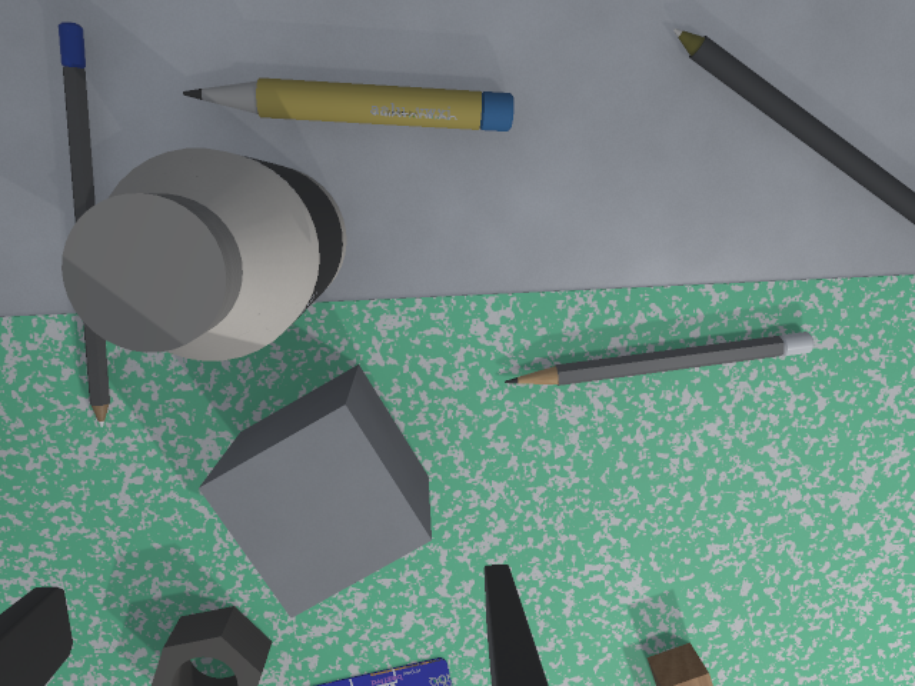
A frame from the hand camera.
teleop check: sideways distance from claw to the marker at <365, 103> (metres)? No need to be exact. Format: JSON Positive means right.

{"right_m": 0.01}

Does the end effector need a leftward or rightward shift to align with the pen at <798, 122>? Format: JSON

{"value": "right"}

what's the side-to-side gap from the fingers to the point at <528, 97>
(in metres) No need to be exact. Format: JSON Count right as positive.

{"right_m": 0.07}

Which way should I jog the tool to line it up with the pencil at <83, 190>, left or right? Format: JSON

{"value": "left"}

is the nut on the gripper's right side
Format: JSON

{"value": false}

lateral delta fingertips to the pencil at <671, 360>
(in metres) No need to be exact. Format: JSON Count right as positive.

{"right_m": 0.12}

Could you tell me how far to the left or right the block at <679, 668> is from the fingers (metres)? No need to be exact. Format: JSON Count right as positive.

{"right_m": 0.13}

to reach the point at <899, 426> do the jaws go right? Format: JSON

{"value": true}

